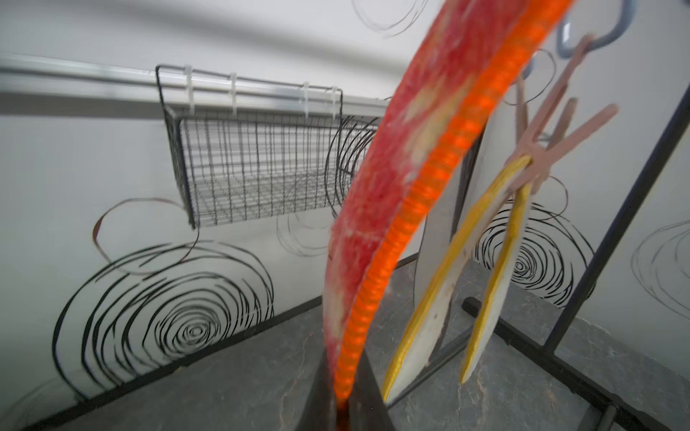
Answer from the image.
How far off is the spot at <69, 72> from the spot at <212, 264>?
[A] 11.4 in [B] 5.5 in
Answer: [A]
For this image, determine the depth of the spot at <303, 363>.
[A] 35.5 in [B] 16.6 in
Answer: [B]
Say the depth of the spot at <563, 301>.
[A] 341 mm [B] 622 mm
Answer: [B]
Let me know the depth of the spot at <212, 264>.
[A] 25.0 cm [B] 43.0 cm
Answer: [B]
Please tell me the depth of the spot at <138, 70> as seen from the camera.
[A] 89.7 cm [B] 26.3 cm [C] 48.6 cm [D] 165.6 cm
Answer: [B]
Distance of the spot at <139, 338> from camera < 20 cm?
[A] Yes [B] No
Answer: [B]
